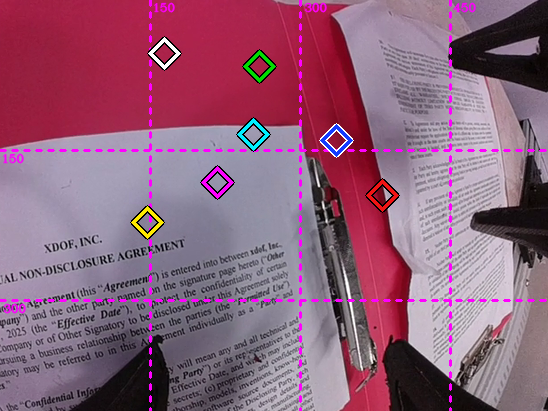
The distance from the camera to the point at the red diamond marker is 174 mm.
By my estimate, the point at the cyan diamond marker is 133 mm from the camera.
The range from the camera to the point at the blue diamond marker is 163 mm.
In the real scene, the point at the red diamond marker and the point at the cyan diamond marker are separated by 86 mm, point to point.
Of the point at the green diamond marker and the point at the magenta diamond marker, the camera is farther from the point at the green diamond marker.
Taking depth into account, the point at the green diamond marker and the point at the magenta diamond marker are 65 mm apart.
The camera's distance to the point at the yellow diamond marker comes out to 104 mm.
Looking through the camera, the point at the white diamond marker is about 119 mm away.
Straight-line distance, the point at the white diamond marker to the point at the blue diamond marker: 97 mm.
